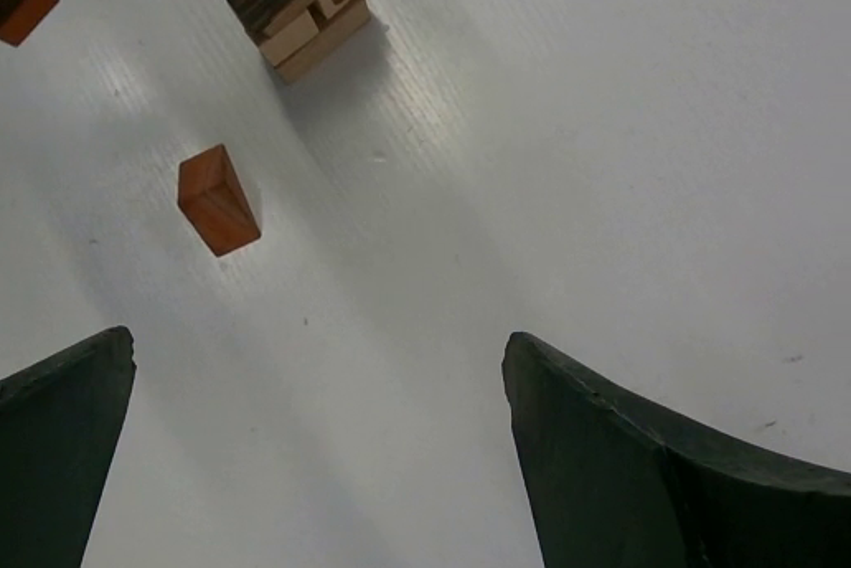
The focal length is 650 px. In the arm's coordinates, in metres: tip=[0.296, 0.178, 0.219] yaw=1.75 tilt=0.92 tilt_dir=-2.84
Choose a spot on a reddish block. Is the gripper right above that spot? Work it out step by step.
Reddish block: at (215, 205)
Where the gripper would land: (395, 310)
Gap right in the image ≈ -0.094 m
Gap up in the image ≈ 0.057 m
Image right, in the arm's axes = (cos(yaw), sin(yaw)) = (cos(1.75), sin(1.75)) = (-0.178, 0.984)
Image up, in the arm's axes = (-sin(yaw), cos(yaw)) = (-0.984, -0.178)
Move = gap right × image right + gap up × image up = -0.094 × (-0.178, 0.984) + 0.057 × (-0.984, -0.178) = (-0.039, -0.103) m
Goal = tip + move = (0.296, 0.178) + (-0.039, -0.103) = (0.257, 0.075) m
Length of the move = √((-0.039)² + (-0.103)²) = 0.110 m
Lined up (within 0.02 m)? 0.110 ≥ 0.02, so no
